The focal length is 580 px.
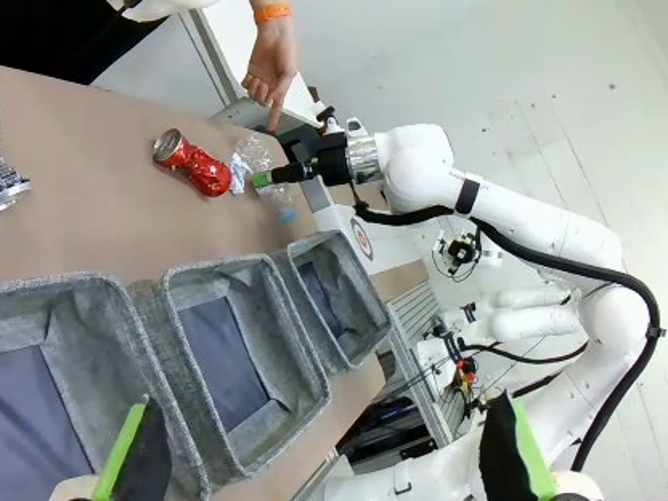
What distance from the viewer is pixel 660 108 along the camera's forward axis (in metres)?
3.217

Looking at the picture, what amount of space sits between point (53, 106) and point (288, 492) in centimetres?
56.0

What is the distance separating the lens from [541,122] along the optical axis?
11.430 feet

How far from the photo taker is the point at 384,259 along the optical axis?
7.817ft

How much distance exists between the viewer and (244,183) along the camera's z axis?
3.318 feet

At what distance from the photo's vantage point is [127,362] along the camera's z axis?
0.464m

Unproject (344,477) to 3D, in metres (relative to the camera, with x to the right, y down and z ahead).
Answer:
(0.025, 0.453, 1.104)

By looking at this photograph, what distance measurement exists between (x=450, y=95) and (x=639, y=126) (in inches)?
49.22

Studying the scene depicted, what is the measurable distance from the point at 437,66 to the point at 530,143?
0.789 m

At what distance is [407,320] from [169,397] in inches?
73.70

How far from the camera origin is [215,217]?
0.862 m

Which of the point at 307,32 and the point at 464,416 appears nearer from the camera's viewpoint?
the point at 464,416

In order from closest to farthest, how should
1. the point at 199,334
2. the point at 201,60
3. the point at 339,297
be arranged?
the point at 199,334
the point at 339,297
the point at 201,60

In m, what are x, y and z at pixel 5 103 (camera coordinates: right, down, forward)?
(-0.344, -0.158, 0.534)

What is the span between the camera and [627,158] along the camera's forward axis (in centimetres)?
330.3

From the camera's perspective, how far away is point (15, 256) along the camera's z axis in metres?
0.474

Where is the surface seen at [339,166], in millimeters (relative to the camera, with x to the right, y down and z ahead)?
(11, -145, 996)

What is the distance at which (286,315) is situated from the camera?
782mm

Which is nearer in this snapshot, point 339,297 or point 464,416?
point 339,297

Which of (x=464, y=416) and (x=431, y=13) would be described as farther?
(x=431, y=13)

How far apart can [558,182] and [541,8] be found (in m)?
1.154

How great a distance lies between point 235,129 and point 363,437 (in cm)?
188.3

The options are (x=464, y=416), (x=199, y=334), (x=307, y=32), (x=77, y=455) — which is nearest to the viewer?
(x=77, y=455)
